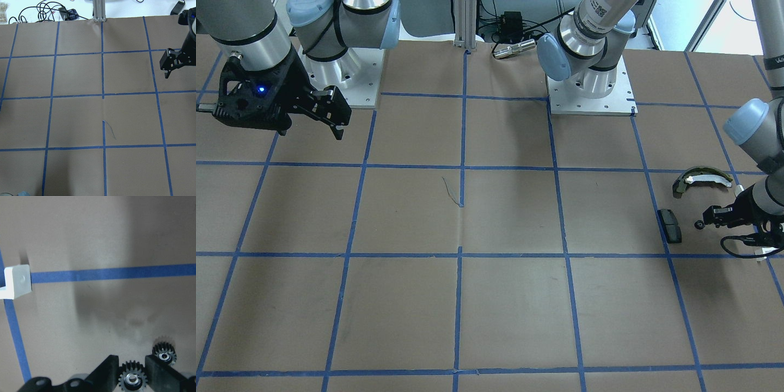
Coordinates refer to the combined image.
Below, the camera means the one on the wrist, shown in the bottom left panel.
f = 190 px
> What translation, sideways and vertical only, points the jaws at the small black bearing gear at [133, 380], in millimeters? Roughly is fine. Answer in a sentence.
Move the gripper 1 mm to the right and 4 mm down.
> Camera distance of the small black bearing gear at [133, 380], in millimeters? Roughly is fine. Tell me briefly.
Estimated at 141 mm.
